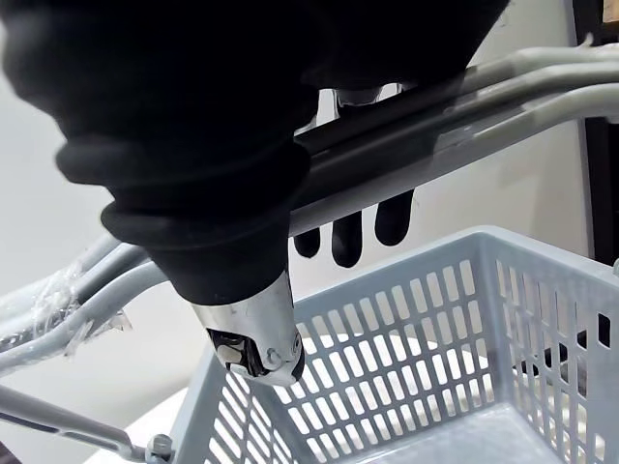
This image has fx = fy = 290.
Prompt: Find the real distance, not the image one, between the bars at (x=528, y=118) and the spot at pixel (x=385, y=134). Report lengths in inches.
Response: 1.7 in

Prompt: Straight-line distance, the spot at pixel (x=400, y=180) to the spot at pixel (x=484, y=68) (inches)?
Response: 1.7 in

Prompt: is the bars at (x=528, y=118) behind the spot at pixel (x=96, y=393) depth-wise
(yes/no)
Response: No

